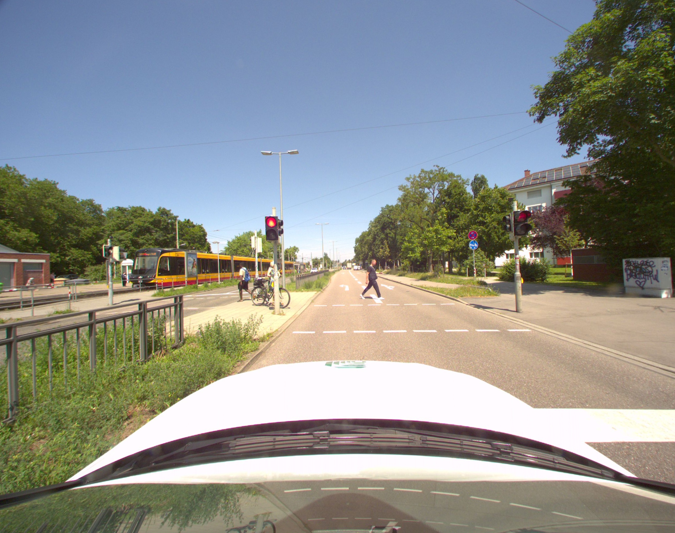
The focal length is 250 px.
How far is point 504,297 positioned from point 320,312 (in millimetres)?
7624

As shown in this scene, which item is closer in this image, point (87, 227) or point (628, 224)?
point (628, 224)

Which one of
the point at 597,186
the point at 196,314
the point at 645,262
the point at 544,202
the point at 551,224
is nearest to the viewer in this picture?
the point at 196,314

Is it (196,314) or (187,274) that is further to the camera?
(187,274)

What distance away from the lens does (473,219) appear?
3244cm

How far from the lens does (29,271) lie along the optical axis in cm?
2279

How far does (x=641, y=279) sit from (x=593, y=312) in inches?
194

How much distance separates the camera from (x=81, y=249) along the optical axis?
2472 inches

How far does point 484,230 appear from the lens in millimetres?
27347

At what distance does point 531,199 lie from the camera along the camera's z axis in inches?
1737

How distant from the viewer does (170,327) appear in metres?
4.23

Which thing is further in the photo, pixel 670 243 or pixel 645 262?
pixel 670 243

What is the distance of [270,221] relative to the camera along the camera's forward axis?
25.3ft

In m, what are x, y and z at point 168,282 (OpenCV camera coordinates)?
(-14.24, 1.41, 20.64)

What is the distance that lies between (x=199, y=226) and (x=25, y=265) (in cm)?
5374

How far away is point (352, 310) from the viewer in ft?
28.3

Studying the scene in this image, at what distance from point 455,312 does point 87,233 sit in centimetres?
8457

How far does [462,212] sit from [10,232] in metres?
72.3

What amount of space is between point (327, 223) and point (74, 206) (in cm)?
6647

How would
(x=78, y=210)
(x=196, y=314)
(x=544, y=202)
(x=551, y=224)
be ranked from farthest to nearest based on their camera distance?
(x=78, y=210)
(x=544, y=202)
(x=551, y=224)
(x=196, y=314)

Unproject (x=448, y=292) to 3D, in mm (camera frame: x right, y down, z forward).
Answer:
(5159, 1308, 12297)

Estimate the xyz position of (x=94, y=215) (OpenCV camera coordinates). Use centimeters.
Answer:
(-6361, -1259, 6477)

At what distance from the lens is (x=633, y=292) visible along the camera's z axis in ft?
31.5
